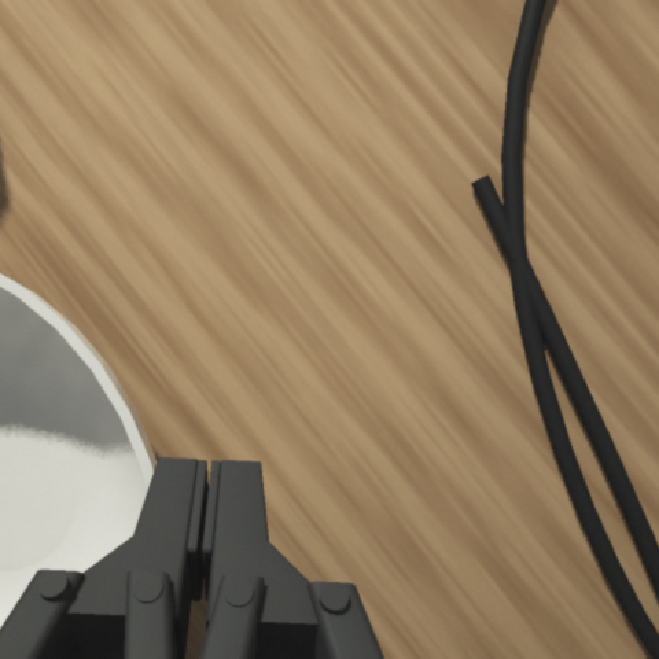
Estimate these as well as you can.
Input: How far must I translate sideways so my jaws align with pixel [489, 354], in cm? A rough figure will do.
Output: 7cm to the right.
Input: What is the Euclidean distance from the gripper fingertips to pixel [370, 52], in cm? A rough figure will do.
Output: 13cm.
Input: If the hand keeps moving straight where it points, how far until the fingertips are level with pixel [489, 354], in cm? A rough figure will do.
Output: 6cm.
